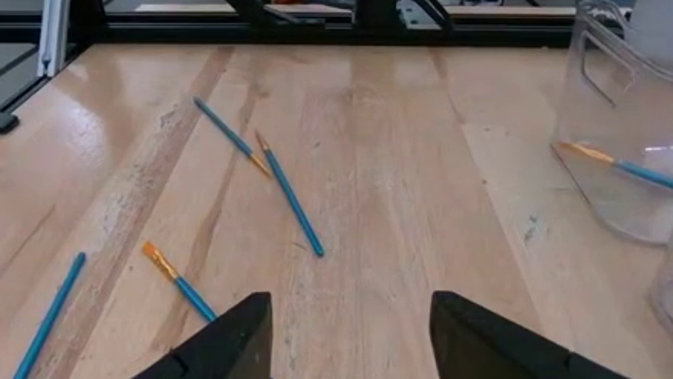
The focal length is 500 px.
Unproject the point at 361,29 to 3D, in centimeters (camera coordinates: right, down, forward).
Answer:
(2.9, -19.4, 62.2)

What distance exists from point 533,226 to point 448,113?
6.79 inches

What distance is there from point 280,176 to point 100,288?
0.152 metres

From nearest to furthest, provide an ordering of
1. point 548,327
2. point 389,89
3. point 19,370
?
point 19,370
point 548,327
point 389,89

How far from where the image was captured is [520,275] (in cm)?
29.2

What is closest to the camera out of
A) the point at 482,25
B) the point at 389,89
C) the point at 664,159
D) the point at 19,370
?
the point at 19,370

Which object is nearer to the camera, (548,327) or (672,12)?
(548,327)

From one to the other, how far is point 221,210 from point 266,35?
1.164ft

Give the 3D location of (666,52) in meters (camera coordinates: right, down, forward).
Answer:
(0.348, -0.144, 0.555)

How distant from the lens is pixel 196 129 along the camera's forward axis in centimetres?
43.8

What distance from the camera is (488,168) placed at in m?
0.392

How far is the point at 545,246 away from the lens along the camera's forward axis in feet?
1.036

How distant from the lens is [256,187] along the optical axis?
0.363 metres

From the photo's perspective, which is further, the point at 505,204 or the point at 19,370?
the point at 505,204

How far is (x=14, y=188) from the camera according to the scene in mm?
353

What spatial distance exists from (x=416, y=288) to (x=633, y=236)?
0.152 m

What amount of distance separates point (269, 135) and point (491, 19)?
0.391m

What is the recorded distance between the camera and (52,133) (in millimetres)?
427

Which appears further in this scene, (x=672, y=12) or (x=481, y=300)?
(x=672, y=12)

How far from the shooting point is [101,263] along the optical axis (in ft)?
0.946

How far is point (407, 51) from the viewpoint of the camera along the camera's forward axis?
24.24 inches

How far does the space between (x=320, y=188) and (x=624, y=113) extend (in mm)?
198

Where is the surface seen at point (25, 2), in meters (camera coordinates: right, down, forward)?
(-2.044, -1.230, 3.179)
